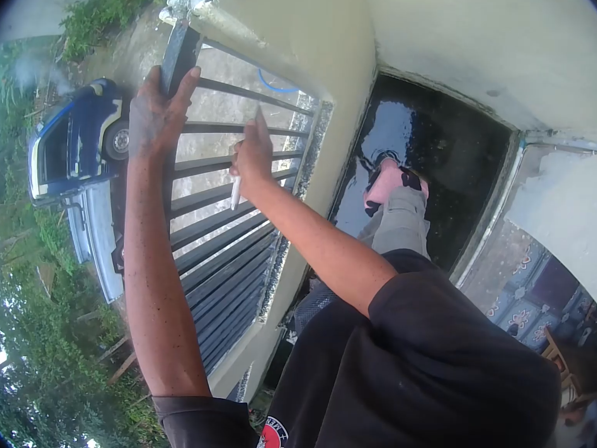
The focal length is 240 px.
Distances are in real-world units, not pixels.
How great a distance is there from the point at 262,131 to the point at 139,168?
0.744 ft

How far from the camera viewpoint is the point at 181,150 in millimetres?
2778

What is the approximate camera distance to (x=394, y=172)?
44.21 inches

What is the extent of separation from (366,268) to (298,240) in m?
0.105

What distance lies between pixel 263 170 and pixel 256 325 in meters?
0.992

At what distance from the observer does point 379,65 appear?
1067 millimetres

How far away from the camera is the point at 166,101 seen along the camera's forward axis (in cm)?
21.3

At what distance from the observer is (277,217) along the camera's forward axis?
0.348 meters

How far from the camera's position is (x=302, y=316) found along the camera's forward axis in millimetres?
427

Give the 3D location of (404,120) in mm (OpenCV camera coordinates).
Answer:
(640, -628, 1246)

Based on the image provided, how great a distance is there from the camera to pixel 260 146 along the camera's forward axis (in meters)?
0.363

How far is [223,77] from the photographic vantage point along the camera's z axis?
86.33 inches

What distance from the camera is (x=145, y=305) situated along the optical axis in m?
0.194

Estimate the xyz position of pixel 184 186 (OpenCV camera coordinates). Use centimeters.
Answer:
(-152.4, -50.3, 291.5)

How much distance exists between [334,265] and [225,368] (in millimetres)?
882

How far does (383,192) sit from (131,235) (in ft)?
3.800

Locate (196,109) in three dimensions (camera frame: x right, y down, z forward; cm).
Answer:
(-123.1, -137.9, 243.8)

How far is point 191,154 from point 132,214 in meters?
2.838
